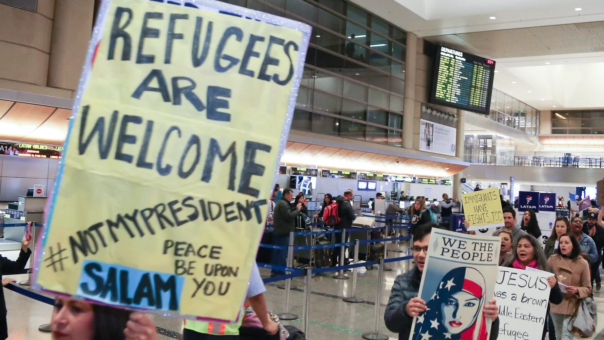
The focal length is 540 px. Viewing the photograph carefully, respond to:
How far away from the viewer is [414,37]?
21.0 metres

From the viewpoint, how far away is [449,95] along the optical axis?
2128 centimetres

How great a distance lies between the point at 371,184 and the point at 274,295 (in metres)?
16.9

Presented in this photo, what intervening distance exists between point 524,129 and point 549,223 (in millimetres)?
25886

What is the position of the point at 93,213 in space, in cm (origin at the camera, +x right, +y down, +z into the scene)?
(-59, 12, 152)

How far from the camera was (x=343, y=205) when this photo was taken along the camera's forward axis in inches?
498

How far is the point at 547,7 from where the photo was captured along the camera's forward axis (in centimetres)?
1561

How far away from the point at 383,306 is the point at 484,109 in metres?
15.3

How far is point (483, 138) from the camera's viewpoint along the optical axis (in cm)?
3562

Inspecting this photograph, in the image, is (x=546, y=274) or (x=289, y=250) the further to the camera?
(x=289, y=250)

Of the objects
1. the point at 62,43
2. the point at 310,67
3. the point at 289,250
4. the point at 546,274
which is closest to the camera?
the point at 546,274

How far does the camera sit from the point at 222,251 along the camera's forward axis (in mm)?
1619

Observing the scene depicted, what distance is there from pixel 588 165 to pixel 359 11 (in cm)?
2537

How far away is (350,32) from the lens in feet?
60.5

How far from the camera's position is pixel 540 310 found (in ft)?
15.1

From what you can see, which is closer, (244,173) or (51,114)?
(244,173)

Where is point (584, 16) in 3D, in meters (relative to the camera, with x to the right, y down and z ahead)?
(8.53, -4.62, 16.50)

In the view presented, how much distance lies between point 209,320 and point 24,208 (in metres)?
13.0

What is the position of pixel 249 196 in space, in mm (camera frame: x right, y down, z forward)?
(-160, 82, 1652)

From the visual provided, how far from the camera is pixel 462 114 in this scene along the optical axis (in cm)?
2417

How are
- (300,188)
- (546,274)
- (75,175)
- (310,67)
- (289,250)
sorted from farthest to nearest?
(300,188) → (310,67) → (289,250) → (546,274) → (75,175)

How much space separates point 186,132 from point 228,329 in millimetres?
1754

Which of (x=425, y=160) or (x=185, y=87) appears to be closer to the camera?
(x=185, y=87)
